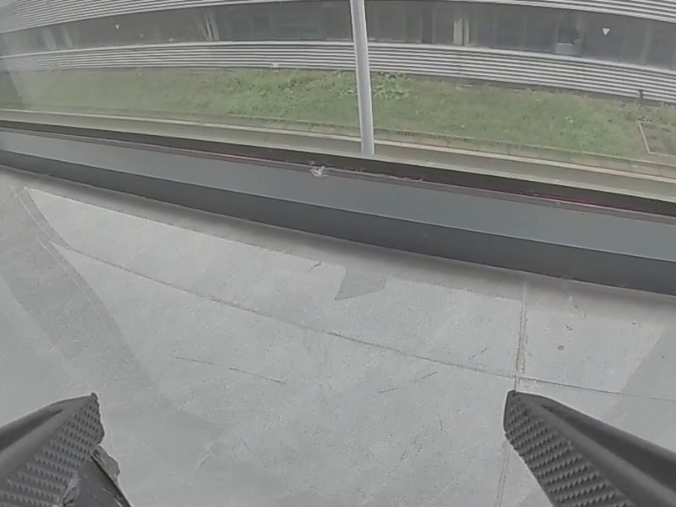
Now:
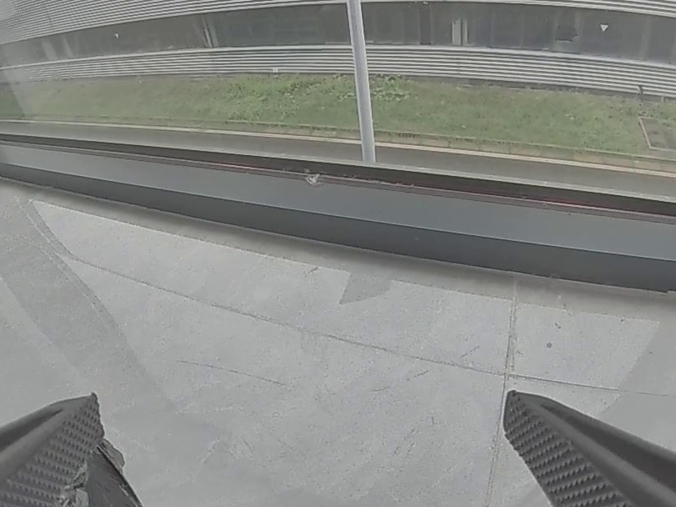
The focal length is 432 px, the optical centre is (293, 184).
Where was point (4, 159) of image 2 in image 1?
[0, 146]
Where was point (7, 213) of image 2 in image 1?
[2, 200]
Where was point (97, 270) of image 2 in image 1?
[93, 261]
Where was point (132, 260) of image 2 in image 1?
[128, 251]
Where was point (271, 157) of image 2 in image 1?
[275, 148]
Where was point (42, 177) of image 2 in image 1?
[38, 164]
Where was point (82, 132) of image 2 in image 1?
[81, 119]
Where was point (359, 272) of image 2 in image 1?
[365, 268]
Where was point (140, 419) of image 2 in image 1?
[134, 416]
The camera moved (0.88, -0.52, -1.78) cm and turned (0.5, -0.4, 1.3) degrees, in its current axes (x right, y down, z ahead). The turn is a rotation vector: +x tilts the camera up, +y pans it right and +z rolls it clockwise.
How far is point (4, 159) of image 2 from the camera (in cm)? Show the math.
In image 1: (0, 146)
Lens distortion: too large to triangulate
Estimated depth ≈ 80.0 cm
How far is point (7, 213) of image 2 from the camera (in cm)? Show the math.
In image 1: (2, 200)
Lens distortion: too large to triangulate
Estimated depth ≈ 71.7 cm
